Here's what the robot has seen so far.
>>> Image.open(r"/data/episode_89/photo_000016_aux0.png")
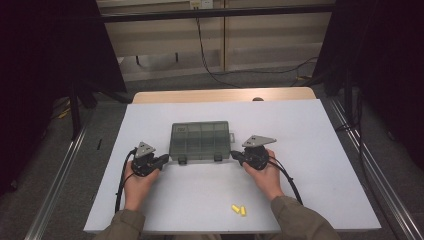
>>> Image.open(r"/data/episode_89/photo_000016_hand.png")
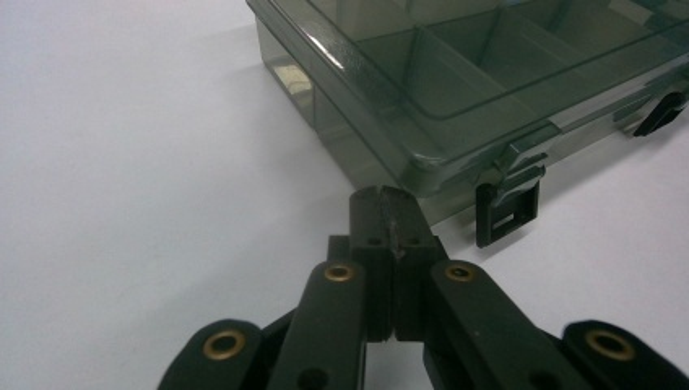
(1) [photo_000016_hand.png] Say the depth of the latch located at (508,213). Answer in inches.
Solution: 4.9 in
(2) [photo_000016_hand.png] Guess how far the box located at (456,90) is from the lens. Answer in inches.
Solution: 4.5 in
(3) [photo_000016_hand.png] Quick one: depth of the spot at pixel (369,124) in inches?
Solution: 4.1 in
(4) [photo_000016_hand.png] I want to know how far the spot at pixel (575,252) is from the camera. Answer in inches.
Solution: 5.2 in
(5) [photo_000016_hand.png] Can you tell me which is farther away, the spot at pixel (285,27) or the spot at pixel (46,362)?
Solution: The spot at pixel (285,27)
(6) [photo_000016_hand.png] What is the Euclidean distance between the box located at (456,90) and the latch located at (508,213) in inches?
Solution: 1.9 in
